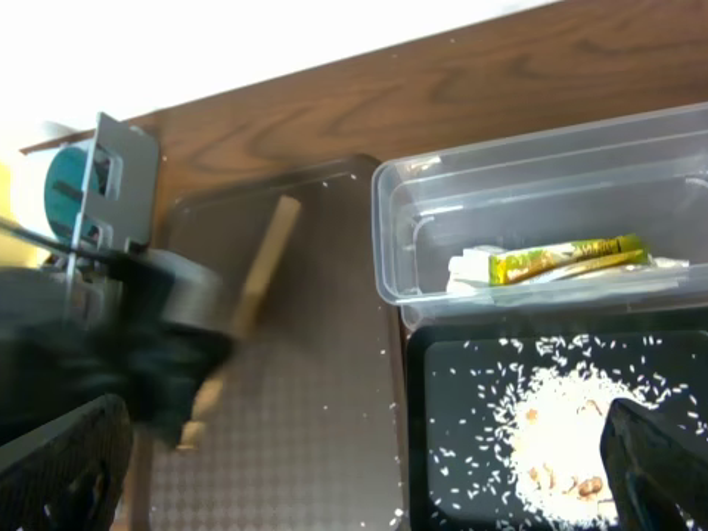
**Question:** I'd like the distance from the camera to point (111, 434). Round it. Don't use digits.
**Answer:** Nine centimetres

**Question:** How far does point (518, 44) lie from the point of view of this shot? Round it. Don't use digits.
**Answer:** Fifty-five centimetres

**Question:** Which one is more distant from the lens: point (241, 165) or point (398, 490)?
**Answer:** Point (241, 165)

**Question:** What's the straight distance from point (73, 58) over to point (241, 165)? Round it. Don't use digits.
**Answer:** Twenty-five centimetres

**Question:** How far is point (356, 242) away from point (111, 434)? Round it. Don't use digits.
**Answer:** Forty-four centimetres

